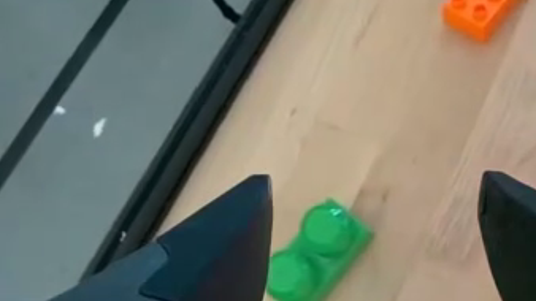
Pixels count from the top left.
In the camera on the hand, the green block seen at (316, 254) is how much up or down from the gripper center line? A rough figure will do. Say it as you would aloud. down: eleven centimetres
if the hand moves 20 centimetres straight ahead, does it still fall short of the green block seen at (316, 254) no
Should you shift left or right to be lined up with the green block seen at (316, 254)? left
